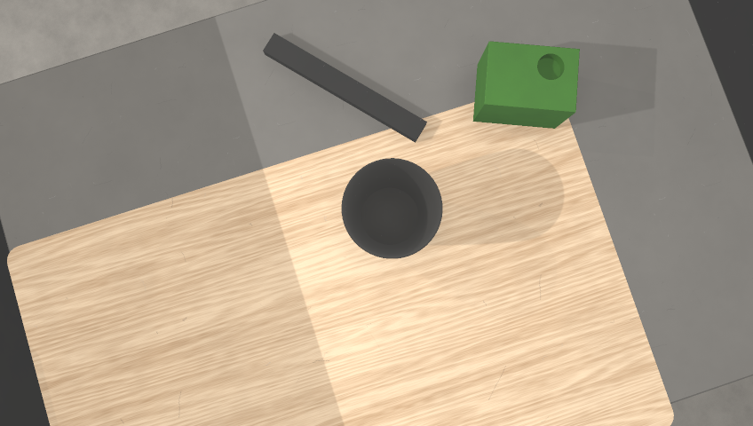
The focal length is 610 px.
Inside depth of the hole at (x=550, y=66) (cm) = 1.2
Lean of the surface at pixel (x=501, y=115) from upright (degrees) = 0
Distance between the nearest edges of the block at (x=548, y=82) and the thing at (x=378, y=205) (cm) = 8.8
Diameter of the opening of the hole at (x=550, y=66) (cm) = 2.5
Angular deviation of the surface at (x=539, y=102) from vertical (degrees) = 90
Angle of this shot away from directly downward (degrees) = 5
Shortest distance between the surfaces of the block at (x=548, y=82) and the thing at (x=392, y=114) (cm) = 4.8
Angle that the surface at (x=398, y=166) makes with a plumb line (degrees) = 7
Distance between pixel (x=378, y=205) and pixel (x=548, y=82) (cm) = 19.6
